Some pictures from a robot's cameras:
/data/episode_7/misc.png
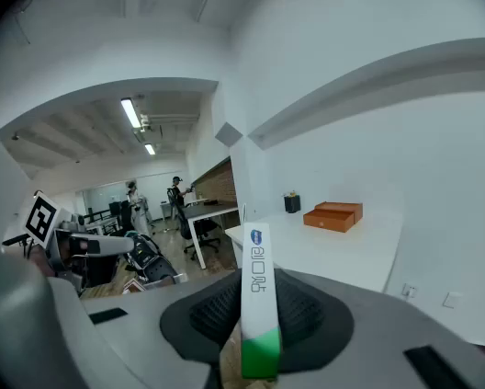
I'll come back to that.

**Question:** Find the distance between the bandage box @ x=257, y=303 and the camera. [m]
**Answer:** 0.08 m

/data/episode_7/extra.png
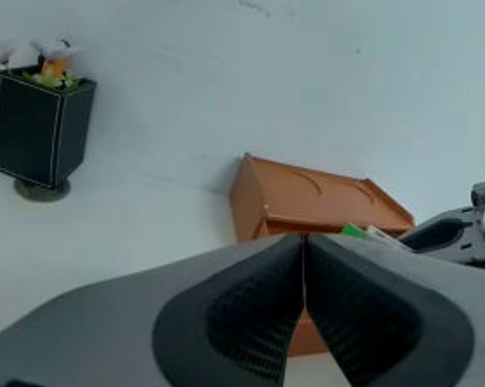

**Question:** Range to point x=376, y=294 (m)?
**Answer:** 0.07 m

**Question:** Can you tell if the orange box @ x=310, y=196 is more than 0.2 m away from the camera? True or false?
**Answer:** True

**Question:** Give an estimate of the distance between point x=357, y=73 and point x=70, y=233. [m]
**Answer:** 0.44 m

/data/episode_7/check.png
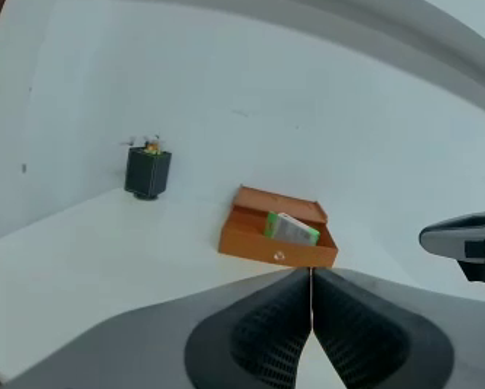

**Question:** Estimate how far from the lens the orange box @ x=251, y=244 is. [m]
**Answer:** 0.45 m

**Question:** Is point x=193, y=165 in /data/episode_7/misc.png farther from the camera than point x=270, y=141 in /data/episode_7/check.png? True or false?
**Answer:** True

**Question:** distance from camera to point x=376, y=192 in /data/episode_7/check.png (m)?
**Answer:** 0.64 m

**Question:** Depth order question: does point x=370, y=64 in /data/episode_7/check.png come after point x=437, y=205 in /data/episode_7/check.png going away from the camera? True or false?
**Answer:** False

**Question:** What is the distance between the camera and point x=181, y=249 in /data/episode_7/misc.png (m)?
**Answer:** 2.55 m

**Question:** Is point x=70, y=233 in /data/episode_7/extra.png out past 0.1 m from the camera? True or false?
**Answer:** True

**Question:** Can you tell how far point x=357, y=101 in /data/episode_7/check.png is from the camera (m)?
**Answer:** 0.57 m

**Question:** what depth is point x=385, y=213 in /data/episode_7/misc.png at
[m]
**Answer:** 0.52 m

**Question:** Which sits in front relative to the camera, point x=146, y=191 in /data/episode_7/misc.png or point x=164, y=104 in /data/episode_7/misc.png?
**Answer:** Point x=164, y=104 in /data/episode_7/misc.png

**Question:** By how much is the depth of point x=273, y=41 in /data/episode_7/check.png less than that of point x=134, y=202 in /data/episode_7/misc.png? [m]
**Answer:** 3.07 m

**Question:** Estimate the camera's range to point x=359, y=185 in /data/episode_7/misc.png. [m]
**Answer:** 0.64 m

